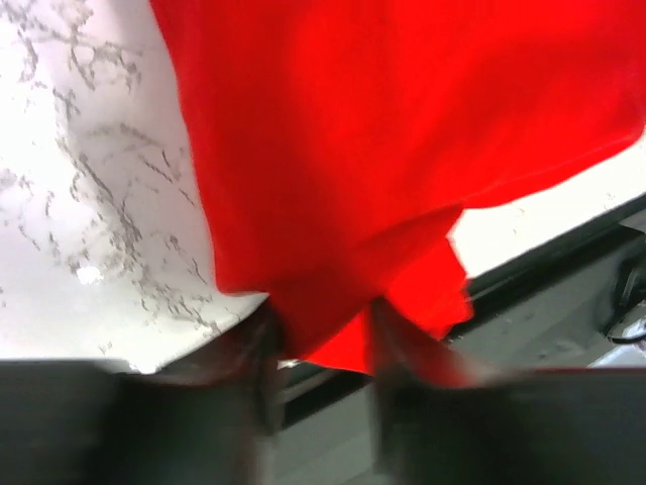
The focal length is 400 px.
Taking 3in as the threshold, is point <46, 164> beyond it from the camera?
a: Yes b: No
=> a
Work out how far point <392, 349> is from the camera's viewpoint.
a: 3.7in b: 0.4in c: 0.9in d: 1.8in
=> a
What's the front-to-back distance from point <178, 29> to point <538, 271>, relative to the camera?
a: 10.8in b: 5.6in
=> b
